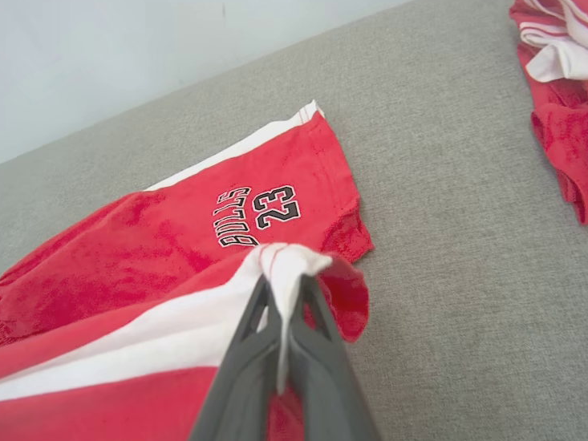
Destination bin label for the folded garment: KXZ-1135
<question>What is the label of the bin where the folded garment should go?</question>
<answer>The folded garment should go in the bin labelled KXZ-1135.</answer>
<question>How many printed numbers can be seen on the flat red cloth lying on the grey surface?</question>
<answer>There is one printed number, 23.</answer>
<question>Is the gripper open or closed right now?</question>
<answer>Closed, pinching some fabric</answer>
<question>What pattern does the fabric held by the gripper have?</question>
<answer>Red with a white stripe</answer>
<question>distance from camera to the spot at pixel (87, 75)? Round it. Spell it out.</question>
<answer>sixty-six centimetres</answer>
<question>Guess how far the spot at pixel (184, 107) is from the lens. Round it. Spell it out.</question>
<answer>forty-four centimetres</answer>
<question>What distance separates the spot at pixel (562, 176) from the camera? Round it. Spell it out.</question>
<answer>twenty-two centimetres</answer>
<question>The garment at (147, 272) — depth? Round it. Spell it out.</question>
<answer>twenty-nine centimetres</answer>
